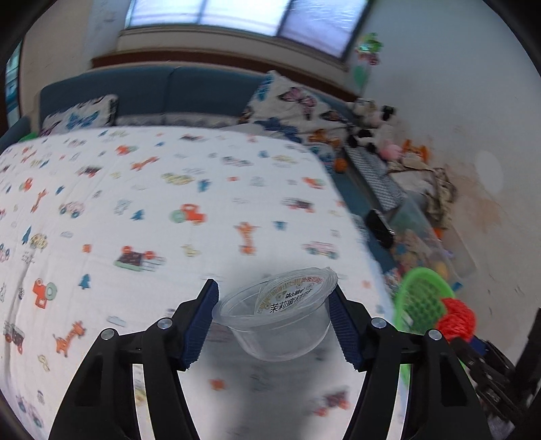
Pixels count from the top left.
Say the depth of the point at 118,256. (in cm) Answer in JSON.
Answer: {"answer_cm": 18.7}
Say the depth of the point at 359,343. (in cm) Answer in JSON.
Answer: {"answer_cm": 6.4}
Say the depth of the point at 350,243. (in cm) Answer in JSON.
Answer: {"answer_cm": 31.2}
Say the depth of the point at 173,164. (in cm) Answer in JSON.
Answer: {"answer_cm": 30.8}
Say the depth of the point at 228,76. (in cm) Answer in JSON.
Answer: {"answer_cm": 85.0}
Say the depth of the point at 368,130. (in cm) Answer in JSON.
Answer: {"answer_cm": 105.9}
